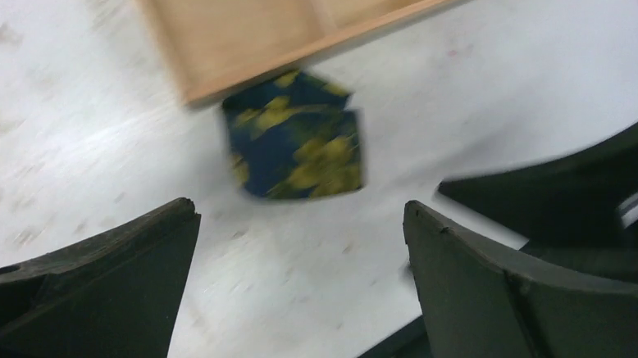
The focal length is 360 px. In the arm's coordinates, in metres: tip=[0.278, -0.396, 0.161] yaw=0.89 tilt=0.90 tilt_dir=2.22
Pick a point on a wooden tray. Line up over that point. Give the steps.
Wooden tray: pixel (243, 18)
Where the gripper would land: (267, 190)
Error right in the image ≈ -0.009 m
Error up in the image ≈ 0.128 m
Image right, in the arm's axes = (cos(yaw), sin(yaw)) = (cos(0.89), sin(0.89)) = (0.629, 0.777)
Image up, in the arm's axes = (-sin(yaw), cos(yaw)) = (-0.777, 0.629)
Move = error right × image right + error up × image up = -0.009 × (0.629, 0.777) + 0.128 × (-0.777, 0.629) = (-0.105, 0.074) m
Goal = tip + move = (0.278, -0.396) + (-0.105, 0.074) = (0.173, -0.322) m
Distance to move = √((-0.105)² + 0.074²) = 0.128 m
Lined up to begin with (within 0.02 m)? 0.128 ≥ 0.02, so no
